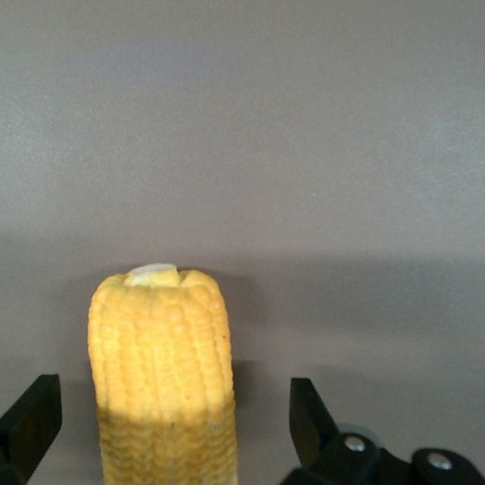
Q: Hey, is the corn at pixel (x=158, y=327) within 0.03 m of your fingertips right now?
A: No.
